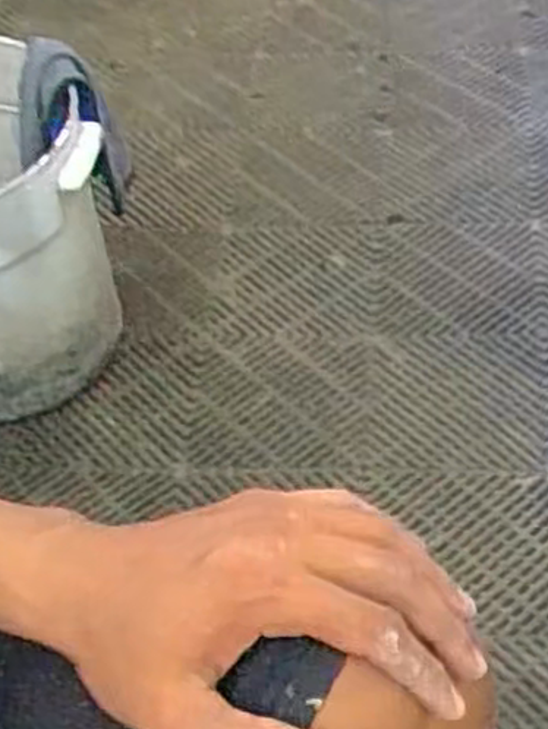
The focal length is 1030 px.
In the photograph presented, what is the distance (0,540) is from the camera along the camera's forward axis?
0.419 meters

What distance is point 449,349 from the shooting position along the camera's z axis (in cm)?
122.7

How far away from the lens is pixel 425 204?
4.652 feet

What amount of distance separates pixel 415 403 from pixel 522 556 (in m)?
0.249

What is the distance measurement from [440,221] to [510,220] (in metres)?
0.090

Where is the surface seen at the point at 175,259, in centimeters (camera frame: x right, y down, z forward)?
(-12.4, -12.8, 137.5)

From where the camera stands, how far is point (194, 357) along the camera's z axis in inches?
49.49

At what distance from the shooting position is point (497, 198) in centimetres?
140.9

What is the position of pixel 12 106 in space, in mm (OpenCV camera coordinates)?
(-272, -264, 1170)

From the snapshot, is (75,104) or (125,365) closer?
(75,104)

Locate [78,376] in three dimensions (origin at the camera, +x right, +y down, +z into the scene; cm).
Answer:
(-21.7, 1.8, 118.5)

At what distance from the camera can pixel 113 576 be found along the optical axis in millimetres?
400

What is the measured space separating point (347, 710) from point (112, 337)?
85.2cm

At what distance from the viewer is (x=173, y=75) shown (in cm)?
170.9

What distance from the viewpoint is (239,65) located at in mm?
1709

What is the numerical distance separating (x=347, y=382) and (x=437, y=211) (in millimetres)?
318

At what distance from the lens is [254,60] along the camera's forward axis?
5.642ft

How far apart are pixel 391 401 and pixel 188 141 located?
55.5cm

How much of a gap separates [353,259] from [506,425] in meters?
0.336
